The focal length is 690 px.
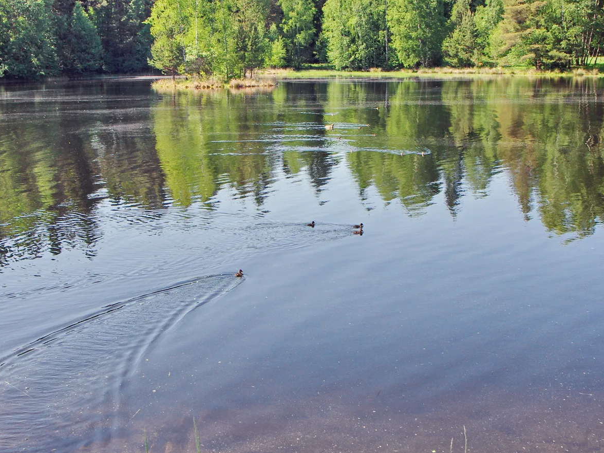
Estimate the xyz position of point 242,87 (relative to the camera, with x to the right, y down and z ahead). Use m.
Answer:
(-5.90, -13.75, 68.23)

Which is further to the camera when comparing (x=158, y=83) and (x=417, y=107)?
(x=158, y=83)

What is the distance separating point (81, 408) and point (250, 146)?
70.1 ft

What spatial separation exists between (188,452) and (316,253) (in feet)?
23.7

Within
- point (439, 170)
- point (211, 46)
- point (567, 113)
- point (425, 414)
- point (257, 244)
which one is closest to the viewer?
point (425, 414)

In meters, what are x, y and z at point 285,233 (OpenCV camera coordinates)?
(-0.37, 0.15, 15.25)

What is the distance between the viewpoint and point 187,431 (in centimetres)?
736

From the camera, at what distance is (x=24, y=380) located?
850 cm

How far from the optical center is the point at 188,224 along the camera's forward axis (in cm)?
1584

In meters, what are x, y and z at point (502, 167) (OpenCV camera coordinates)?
(6.72, -1.98, 23.24)

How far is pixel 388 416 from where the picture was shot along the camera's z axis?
298 inches

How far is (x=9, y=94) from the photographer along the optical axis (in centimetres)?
6010

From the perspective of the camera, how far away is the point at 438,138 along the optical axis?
29.9 meters

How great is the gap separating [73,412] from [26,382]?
1.06 m

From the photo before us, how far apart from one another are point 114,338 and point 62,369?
3.40ft

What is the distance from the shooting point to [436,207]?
57.8 ft

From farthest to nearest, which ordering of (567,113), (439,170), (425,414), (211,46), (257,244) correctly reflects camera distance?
(211,46) → (567,113) → (439,170) → (257,244) → (425,414)

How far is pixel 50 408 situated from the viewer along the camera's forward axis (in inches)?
311

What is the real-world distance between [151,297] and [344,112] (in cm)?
3265

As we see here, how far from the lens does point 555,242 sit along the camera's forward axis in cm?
1443

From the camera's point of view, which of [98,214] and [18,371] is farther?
[98,214]

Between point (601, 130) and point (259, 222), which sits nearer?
point (259, 222)

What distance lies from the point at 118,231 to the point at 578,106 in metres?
35.8
